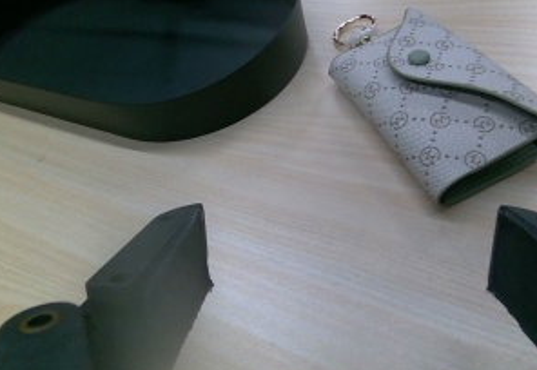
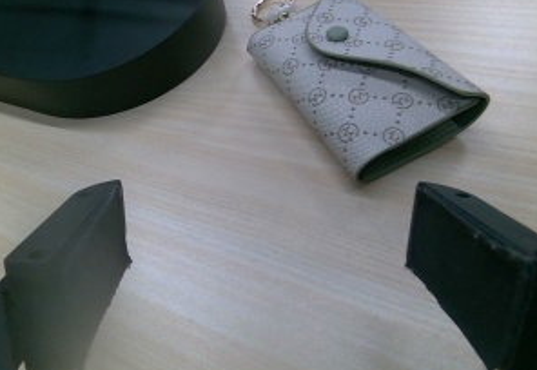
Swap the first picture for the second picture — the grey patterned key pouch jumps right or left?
left
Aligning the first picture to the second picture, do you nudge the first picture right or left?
left
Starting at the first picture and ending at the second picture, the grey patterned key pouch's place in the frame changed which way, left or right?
left
